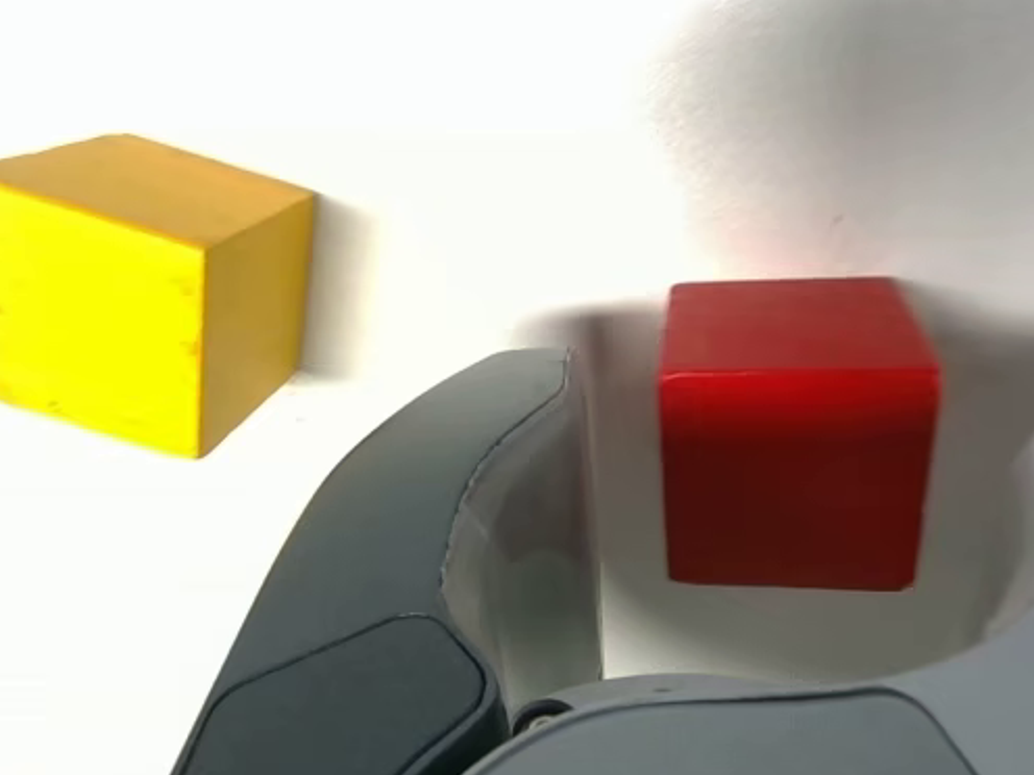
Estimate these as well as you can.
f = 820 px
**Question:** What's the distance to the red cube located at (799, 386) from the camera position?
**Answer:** 110 mm

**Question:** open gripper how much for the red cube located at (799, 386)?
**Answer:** 37 mm

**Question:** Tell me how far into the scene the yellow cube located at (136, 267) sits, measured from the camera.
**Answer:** 125 mm

